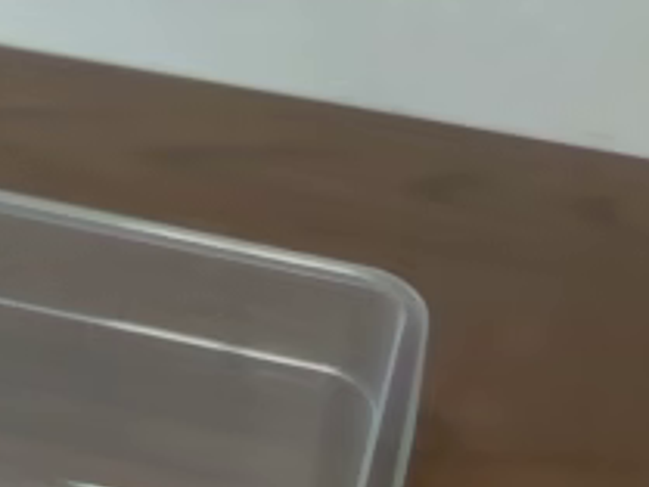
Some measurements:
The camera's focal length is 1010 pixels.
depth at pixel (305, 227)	0.486 m
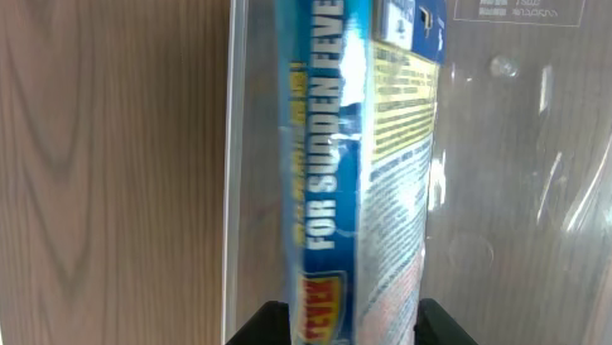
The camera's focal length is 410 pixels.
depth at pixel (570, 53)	0.154 m
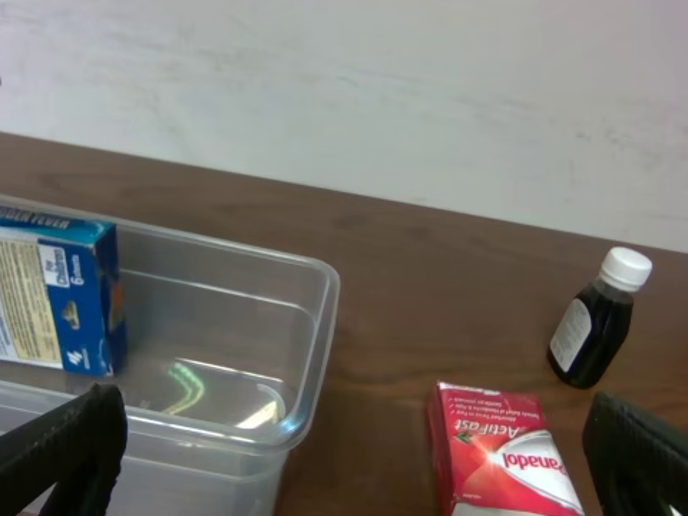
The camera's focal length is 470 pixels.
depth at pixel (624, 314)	0.332 m
